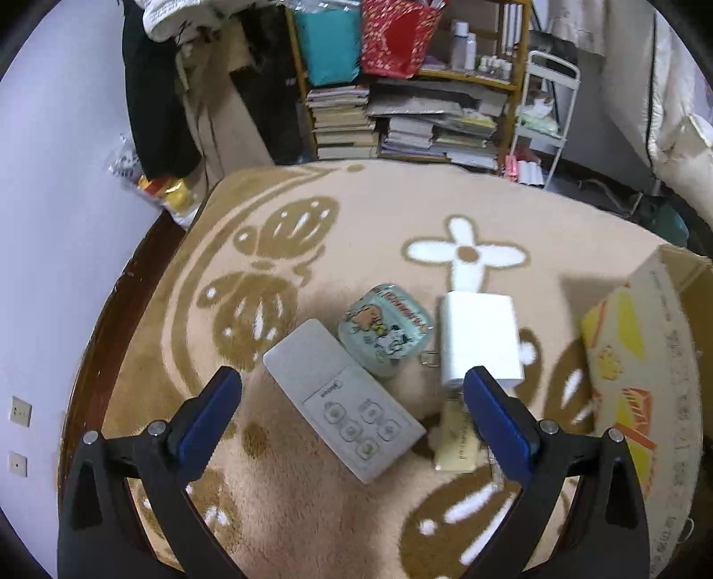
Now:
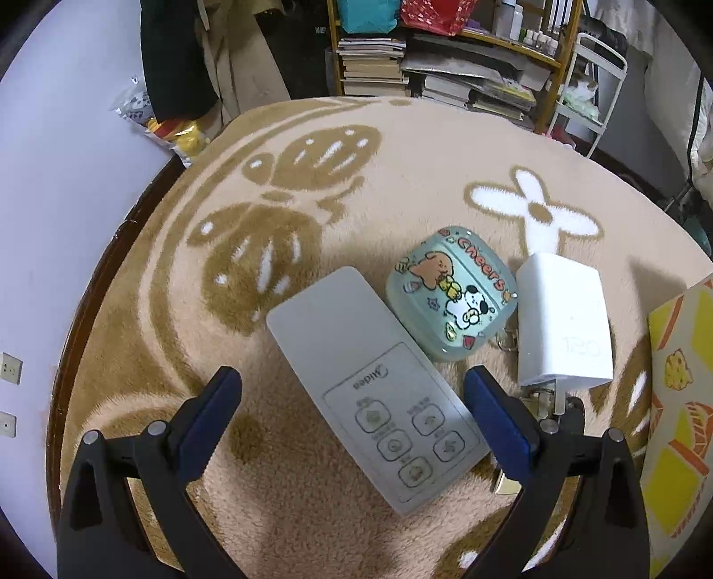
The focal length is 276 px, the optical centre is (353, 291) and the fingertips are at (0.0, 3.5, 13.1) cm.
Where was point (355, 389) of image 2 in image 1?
[322, 397]
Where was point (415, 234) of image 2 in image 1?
[361, 290]
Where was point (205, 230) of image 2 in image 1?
[210, 294]
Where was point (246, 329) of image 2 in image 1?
[249, 366]
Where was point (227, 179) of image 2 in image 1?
[221, 249]
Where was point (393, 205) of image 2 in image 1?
[347, 267]
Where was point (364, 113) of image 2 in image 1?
[326, 182]
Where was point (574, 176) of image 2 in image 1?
[507, 210]
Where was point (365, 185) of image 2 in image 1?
[326, 252]
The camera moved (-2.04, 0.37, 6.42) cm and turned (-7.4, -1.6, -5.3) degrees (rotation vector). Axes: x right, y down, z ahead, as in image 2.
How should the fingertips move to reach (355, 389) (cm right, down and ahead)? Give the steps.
In image 1: (322, 397)
Lens distortion: too large to triangulate
Depth by eye ~ 10.4 cm
Right of the camera ~ 0.1 cm
Down from the camera ~ 3.9 cm
Offset = (right, down, depth) - fingertips = (0.1, 3.9, 10.4) - (0.0, 3.5, 13.1) = (0.1, 0.4, -2.7) cm
Between the fingers? maybe
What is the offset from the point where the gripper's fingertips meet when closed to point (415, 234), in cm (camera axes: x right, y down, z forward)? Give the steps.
In image 1: (361, 290)
Lens distortion: small
Corrected for the turn = (361, 290) rotated by (7.4, 1.6, 5.3) degrees = (371, 255)
Disparity in x = 371 - 415 = -44 px
Pixels from centre = 371 - 353 = 18 px
Depth = (focal length * move right - pixels from centre * move ahead) / disparity = (276 * (-2.04) - 18 * 6.42) / (-44) = (-563.04 - 115.56) / (-44) = -678.6 / (-44) = 15.4 cm
Right of the camera ~ 3.6 cm
Down from the camera ~ -3.3 cm
Offset = (right, down, depth) - fingertips = (3.6, -3.3, 15.4) - (0.0, 3.5, 13.1) = (3.6, -6.8, 2.3) cm
Between the fingers? no
